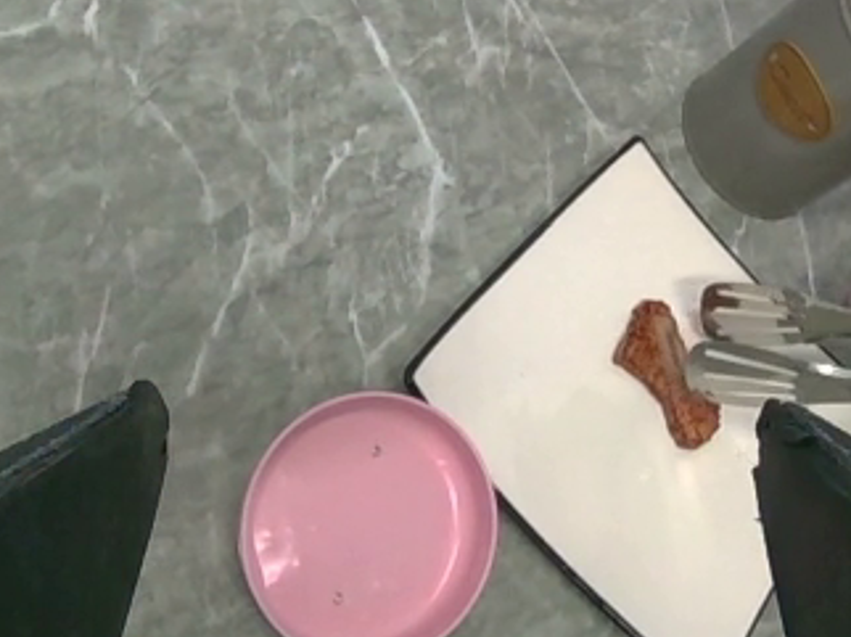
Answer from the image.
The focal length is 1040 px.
Q: Which way is the pink lid at pixel 371,503 from the gripper, left or right?
A: Left
Q: If the hand keeps moving straight where it points, how far until the fingertips are level with the pink lid at pixel 371,503, in cm?
A: 13.6 cm
